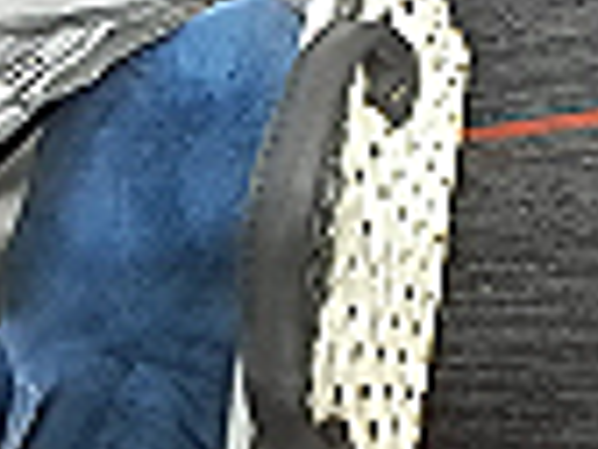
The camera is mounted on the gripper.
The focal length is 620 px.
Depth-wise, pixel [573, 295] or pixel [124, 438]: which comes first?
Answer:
pixel [124, 438]
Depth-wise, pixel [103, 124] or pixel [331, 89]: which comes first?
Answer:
pixel [331, 89]
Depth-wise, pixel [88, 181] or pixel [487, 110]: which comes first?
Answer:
pixel [88, 181]
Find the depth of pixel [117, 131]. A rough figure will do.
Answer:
around 24 cm
